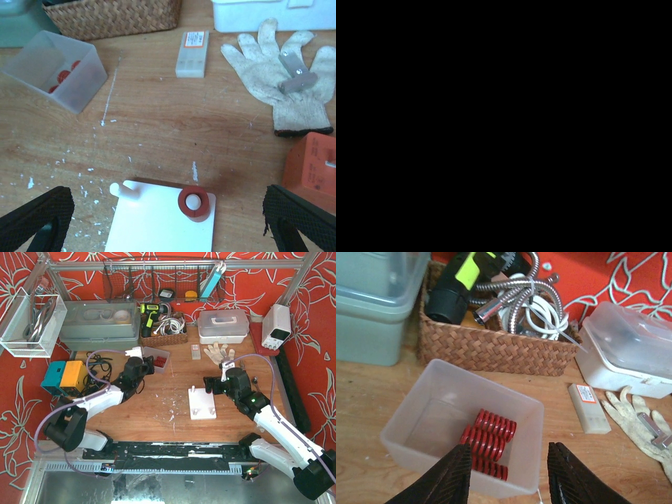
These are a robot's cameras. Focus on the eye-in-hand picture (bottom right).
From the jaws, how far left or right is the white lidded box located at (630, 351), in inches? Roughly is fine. 9 in right
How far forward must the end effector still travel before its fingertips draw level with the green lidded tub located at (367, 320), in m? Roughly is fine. ~0.14 m
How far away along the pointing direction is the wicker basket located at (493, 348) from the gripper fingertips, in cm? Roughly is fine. ~22 cm
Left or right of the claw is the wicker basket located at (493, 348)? left
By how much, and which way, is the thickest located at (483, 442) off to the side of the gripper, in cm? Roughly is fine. 3 cm left
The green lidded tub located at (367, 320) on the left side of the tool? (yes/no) yes
